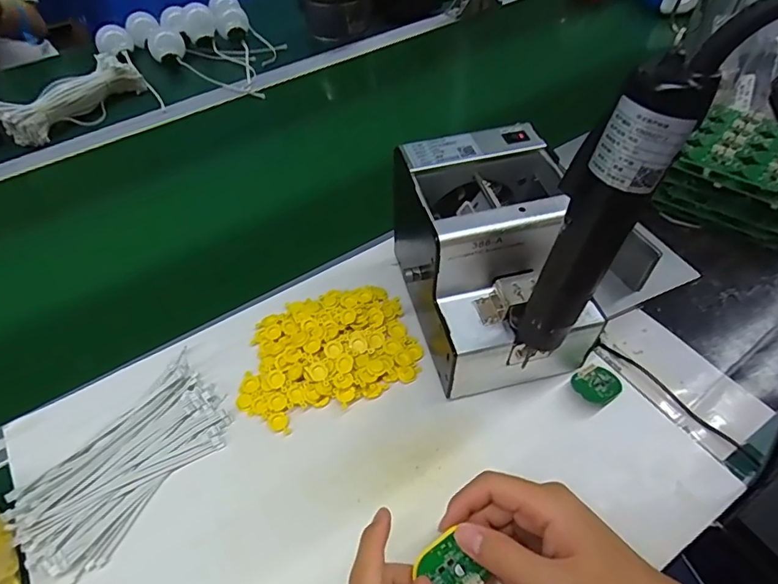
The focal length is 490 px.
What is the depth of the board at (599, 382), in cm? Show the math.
Edges: (580, 369), (614, 398)
Real size ≈ 3.9 cm
Apparent size = sqrt((614 - 580)^2 + (398 - 369)^2) = 45 px
Depth = focal length * real size / apparent size = 490 * 3.9 / 45 = 42.5 cm
